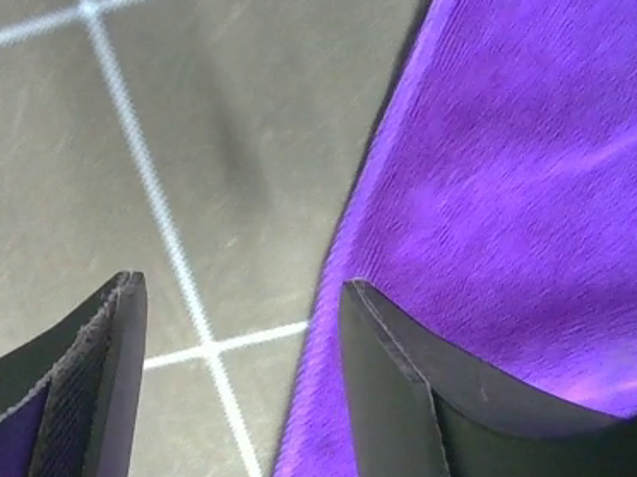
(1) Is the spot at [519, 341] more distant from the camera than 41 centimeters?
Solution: No.
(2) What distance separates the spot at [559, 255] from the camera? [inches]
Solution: 8.0 inches.
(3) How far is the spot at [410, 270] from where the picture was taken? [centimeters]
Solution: 20.3 centimeters.
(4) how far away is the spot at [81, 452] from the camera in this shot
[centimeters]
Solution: 9.3 centimeters.
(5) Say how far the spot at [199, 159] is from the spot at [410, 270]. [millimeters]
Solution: 70 millimeters.
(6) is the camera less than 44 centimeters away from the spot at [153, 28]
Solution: Yes.
